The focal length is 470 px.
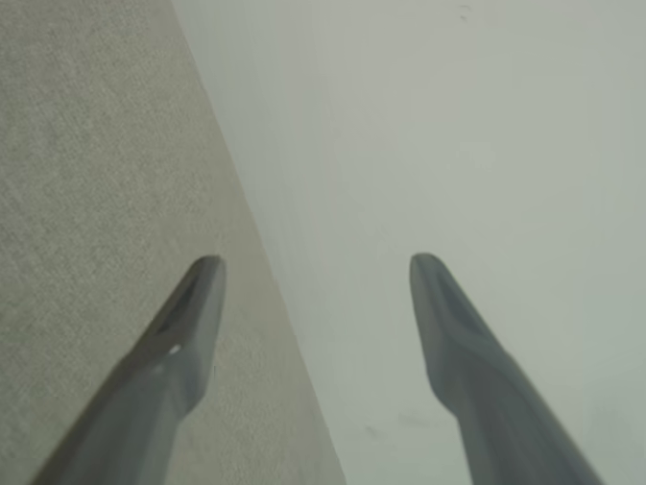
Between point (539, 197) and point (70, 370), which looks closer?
point (70, 370)

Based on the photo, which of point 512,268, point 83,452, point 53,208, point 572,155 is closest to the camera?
point 83,452

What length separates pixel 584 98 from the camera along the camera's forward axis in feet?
1.805

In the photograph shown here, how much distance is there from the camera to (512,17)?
511 mm

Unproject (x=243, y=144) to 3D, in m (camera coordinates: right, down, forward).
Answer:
(-0.106, -0.131, 0.627)

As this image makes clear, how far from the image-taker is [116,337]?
21.8 cm

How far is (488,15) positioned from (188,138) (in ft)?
1.253

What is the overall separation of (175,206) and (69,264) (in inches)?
3.79

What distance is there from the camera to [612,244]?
0.658 m

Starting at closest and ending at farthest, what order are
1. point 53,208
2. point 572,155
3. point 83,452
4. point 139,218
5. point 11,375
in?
point 83,452
point 11,375
point 53,208
point 139,218
point 572,155

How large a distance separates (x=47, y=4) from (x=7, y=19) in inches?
1.20

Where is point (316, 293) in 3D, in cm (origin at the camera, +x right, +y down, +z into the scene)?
(-1.0, 8.2, 76.3)

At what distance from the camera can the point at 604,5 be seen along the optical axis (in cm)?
49.3

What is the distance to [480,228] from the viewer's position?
2.183 feet

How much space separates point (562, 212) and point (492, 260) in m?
0.118

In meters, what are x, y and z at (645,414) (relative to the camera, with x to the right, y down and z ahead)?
(0.607, 0.324, 0.854)

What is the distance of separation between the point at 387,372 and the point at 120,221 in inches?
27.52

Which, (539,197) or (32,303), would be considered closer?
(32,303)

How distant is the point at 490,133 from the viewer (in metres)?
0.588

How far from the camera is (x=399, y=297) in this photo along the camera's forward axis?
749mm

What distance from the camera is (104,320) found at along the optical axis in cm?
21.2

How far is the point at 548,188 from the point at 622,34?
0.201 metres

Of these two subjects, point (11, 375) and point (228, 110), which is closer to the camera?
point (11, 375)
